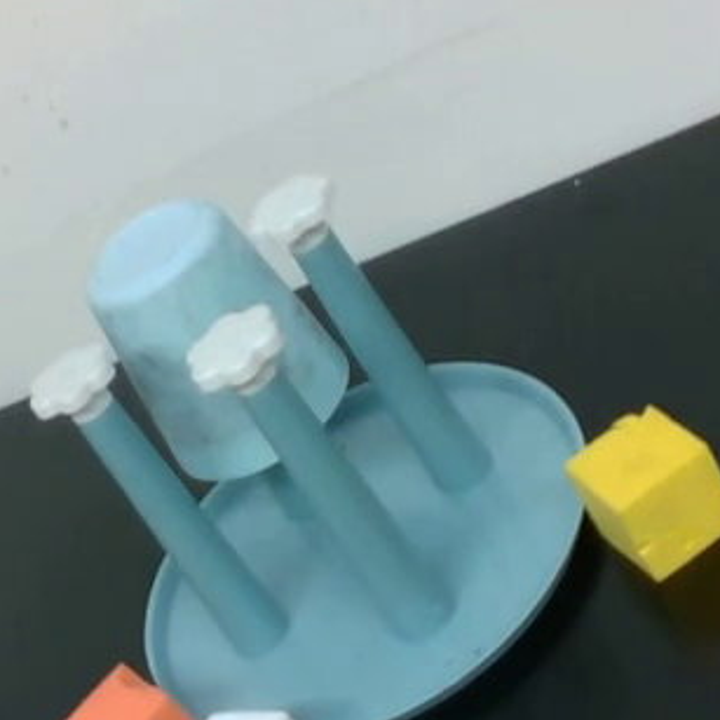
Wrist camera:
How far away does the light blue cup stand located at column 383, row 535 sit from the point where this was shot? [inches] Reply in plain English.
The range from the camera to the light blue cup stand located at column 383, row 535 is 16.0in.
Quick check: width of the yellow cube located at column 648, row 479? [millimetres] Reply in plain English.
A gripper closing on the yellow cube located at column 648, row 479 needs an opening of about 39mm.
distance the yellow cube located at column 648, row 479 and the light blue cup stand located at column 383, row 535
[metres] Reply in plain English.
Straight-line distance, the yellow cube located at column 648, row 479 to the light blue cup stand located at column 383, row 535: 0.074m.
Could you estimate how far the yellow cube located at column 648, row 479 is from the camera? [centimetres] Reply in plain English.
Along the camera's viewing axis, the yellow cube located at column 648, row 479 is 38.4cm out.
